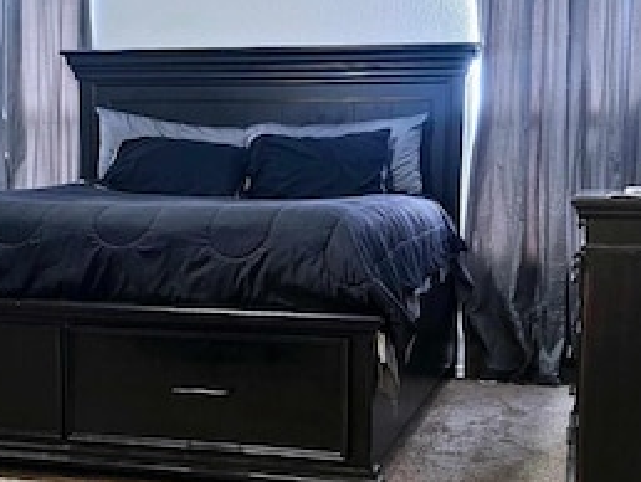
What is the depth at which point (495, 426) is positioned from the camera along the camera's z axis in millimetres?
3877

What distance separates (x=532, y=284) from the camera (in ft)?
15.4

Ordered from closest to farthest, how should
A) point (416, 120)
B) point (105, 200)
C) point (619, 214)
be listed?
1. point (619, 214)
2. point (105, 200)
3. point (416, 120)

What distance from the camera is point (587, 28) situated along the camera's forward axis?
182 inches

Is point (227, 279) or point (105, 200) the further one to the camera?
point (105, 200)

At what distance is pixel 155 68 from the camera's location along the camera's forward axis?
16.6ft

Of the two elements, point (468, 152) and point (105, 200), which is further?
point (468, 152)

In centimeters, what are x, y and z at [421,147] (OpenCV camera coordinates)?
(45, -41, 468)

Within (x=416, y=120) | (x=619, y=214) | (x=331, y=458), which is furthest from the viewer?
(x=416, y=120)

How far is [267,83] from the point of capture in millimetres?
4907

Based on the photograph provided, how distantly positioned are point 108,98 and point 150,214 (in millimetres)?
2147

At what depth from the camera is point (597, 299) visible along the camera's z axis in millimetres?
2397

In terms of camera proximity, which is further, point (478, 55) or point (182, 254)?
point (478, 55)

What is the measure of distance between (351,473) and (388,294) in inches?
20.4

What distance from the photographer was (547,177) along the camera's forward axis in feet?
15.3

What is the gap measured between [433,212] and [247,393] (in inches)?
58.2

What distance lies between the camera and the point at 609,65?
459cm

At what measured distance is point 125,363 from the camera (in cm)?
310

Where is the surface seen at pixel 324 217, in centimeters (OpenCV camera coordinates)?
(1, -6, 301)

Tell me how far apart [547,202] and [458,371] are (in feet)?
2.89

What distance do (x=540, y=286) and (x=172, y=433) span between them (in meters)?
2.20

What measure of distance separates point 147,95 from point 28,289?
211cm

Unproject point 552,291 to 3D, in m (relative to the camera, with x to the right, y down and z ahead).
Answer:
(1.04, 0.23, 4.66)
